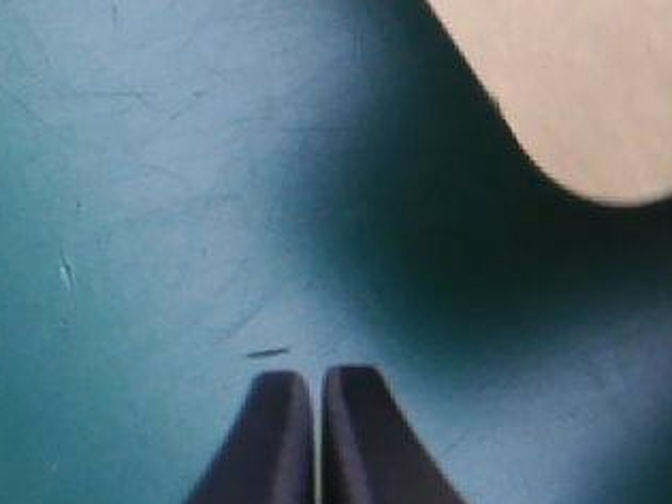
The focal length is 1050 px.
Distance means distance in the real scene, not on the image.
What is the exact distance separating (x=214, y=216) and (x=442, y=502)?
158 millimetres

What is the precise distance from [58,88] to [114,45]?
0.056 ft

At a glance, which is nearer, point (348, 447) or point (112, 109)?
point (348, 447)

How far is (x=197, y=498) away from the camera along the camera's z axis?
3.55 inches

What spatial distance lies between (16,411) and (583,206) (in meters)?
0.133

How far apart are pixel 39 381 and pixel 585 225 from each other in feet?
0.412

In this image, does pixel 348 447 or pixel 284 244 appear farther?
pixel 284 244

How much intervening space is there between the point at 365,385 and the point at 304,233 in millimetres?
129

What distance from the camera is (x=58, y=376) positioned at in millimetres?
228

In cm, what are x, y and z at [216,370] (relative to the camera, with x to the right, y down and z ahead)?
(-2.6, 2.5, 22.9)

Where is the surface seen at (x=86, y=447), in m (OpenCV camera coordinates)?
(-0.052, 0.041, 0.224)

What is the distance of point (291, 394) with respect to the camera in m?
0.110

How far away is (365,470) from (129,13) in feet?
0.621

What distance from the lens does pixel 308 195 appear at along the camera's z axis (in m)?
0.243

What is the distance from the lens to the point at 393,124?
0.249 m

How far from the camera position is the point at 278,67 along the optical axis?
0.831ft

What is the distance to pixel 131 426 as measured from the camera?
225 mm

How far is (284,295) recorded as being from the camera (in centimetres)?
23.5

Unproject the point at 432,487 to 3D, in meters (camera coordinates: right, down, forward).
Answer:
(0.008, 0.020, 0.092)

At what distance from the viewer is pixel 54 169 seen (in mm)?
244
